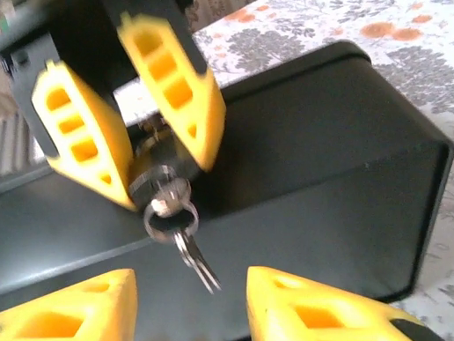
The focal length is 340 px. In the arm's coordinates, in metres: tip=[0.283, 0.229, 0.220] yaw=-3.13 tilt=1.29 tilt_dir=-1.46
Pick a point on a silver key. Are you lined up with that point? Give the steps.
Silver key: pixel (172, 199)
Going straight down, the gripper lands at: (224, 330)
Gap right in the picture ≈ -0.009 m
Gap up in the picture ≈ 0.035 m
Picture right, in the arm's axes = (cos(yaw), sin(yaw)) = (cos(-3.13), sin(-3.13)) = (-1.000, -0.012)
Picture up, in the arm's axes = (-sin(yaw), cos(yaw)) = (0.012, -1.000)
Move = gap right × picture right + gap up × picture up = -0.009 × (-1.000, -0.012) + 0.035 × (0.012, -1.000) = (0.009, -0.035) m
Goal = tip + move = (0.283, 0.229) + (0.009, -0.035) = (0.292, 0.194) m
Distance to move = √(0.009² + (-0.035)²) = 0.036 m
Lined up (within 0.02 m)? 0.036 ≥ 0.02, so no
